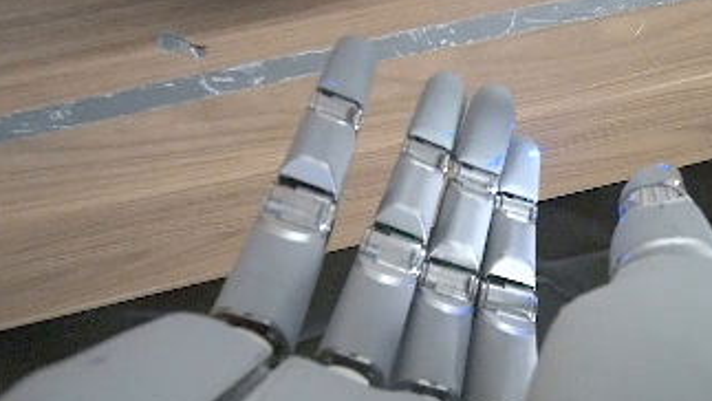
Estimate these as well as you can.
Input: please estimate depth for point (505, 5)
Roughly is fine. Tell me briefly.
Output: From the lens, point (505, 5) is about 11 inches away.
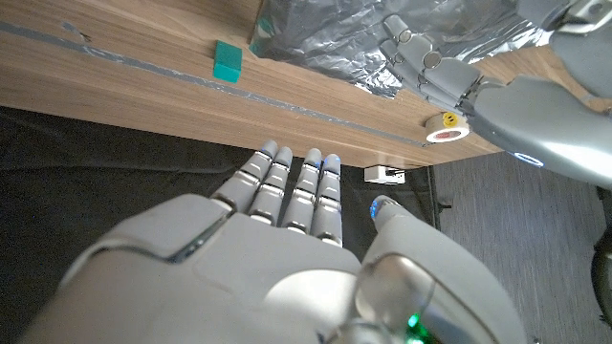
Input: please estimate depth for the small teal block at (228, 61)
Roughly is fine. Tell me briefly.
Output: From the lens, the small teal block at (228, 61) is about 9 inches away.
